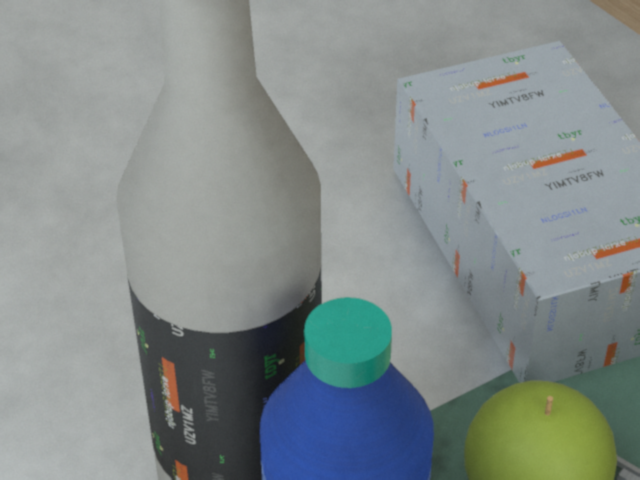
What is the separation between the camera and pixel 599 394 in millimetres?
686

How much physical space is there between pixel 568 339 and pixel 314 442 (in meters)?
0.218

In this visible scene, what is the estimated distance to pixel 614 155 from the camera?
2.323 feet

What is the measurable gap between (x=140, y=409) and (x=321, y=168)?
19.5 cm

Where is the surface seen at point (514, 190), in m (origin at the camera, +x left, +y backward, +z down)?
(-0.096, -0.690, -0.024)

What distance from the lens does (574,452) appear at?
0.592 meters

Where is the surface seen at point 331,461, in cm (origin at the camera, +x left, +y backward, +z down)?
(-0.4, -49.0, 7.8)

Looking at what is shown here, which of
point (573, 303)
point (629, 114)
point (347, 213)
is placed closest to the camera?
point (573, 303)

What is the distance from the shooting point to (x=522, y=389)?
61.5cm

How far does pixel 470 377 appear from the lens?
2.276ft

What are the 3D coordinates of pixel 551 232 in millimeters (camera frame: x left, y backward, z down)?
(-111, -669, -4)

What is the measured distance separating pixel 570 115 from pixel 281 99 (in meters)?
0.194

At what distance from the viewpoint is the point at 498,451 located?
0.598m

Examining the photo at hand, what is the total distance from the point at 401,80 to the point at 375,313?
0.958 feet

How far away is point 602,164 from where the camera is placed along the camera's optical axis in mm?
703

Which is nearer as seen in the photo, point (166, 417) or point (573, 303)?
point (166, 417)

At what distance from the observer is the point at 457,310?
72.5 centimetres

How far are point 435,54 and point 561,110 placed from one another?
0.528 ft

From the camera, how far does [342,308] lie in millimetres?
484

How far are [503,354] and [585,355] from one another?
0.042 meters

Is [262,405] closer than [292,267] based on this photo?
No

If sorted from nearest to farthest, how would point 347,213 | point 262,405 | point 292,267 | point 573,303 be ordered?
point 292,267 < point 262,405 < point 573,303 < point 347,213
